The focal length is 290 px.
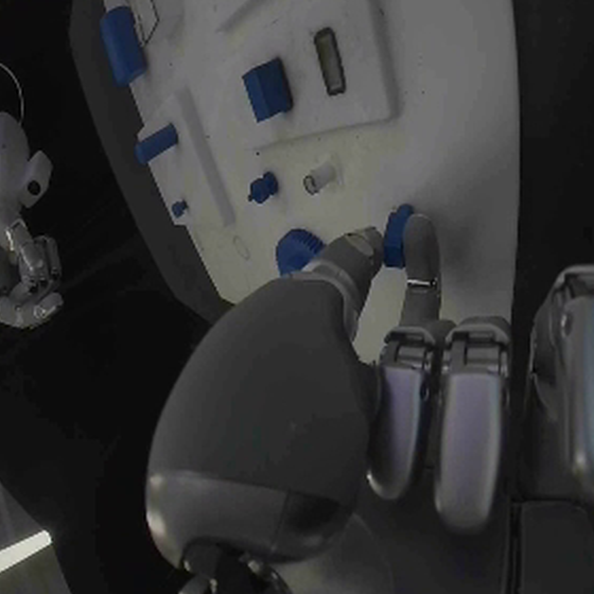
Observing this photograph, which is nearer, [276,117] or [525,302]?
[525,302]

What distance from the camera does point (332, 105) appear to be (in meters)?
0.125

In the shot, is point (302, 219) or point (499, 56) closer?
point (499, 56)

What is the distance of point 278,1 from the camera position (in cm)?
12.0

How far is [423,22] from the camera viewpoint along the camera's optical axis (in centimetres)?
8.3

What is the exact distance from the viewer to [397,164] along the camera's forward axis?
0.126m

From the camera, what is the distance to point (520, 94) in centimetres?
7.3

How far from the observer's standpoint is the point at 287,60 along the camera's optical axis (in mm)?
128

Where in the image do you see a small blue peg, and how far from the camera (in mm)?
[397,230], 126 mm

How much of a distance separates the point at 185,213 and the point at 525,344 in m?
0.336

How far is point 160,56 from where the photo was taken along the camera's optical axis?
224 mm

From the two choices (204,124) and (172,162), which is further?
(172,162)

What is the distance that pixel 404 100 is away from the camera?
0.106 metres

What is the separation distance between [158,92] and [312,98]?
218mm

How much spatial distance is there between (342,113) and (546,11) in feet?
0.301

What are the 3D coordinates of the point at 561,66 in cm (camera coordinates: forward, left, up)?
(5.8, -8.5, 6.4)

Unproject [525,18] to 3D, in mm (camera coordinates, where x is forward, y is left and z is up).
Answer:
(58, -70, 76)

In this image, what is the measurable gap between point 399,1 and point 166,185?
0.309 m
